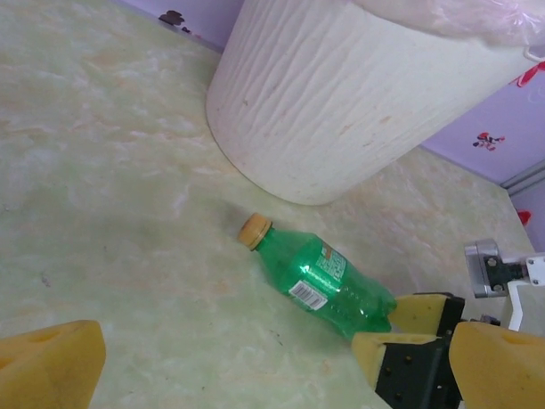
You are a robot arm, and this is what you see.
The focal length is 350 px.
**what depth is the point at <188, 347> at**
26.6 centimeters

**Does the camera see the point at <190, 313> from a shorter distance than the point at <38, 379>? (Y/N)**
N

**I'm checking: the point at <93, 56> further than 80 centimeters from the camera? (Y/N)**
N

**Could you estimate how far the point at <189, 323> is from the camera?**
27.5 centimeters

